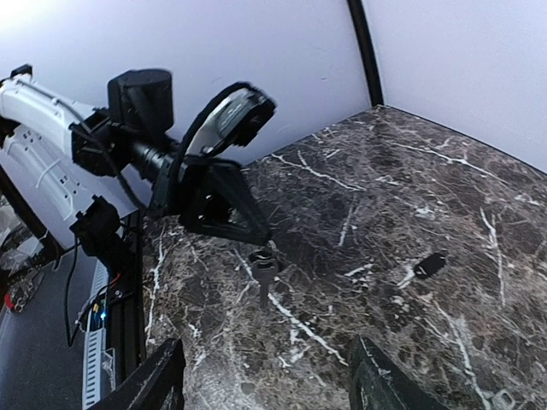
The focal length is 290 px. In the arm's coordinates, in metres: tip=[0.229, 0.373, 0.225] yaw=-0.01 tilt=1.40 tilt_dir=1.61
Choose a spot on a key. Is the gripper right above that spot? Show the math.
Key: at (265, 269)
Going straight down, the gripper lands: below the picture
Gap right in the picture ≈ -0.068 m
Gap up in the picture ≈ 0.243 m
Picture right, in the arm's axes = (cos(yaw), sin(yaw)) = (cos(-0.01), sin(-0.01)) = (1.000, -0.010)
Picture up, in the arm's axes = (-sin(yaw), cos(yaw)) = (0.010, 1.000)
Move = gap right × picture right + gap up × picture up = -0.068 × (1.000, -0.010) + 0.243 × (0.010, 1.000) = (-0.066, 0.244) m
Goal = tip + move = (0.229, 0.373) + (-0.066, 0.244) = (0.163, 0.617) m
Distance to move = √((-0.066)² + 0.244²) = 0.253 m
Lined up (within 0.02 m)? 0.253 ≥ 0.02, so no
